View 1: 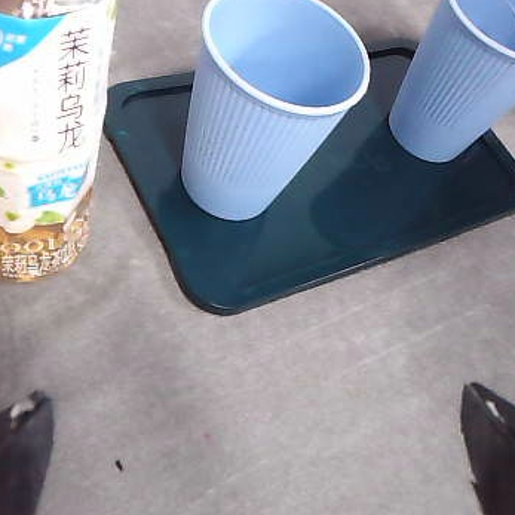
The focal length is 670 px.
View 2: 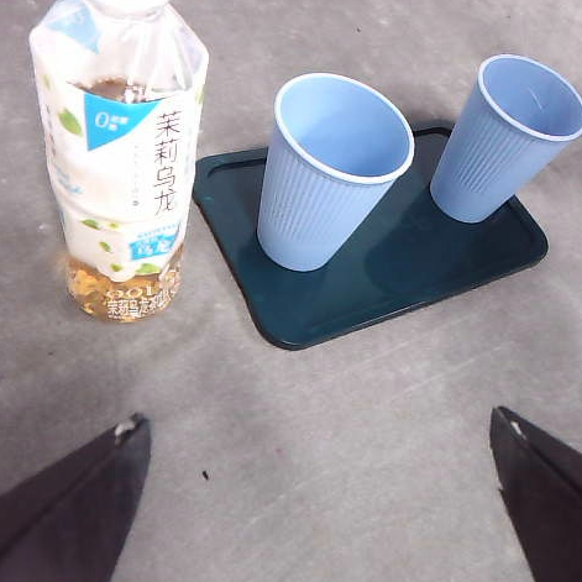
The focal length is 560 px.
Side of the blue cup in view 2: right.
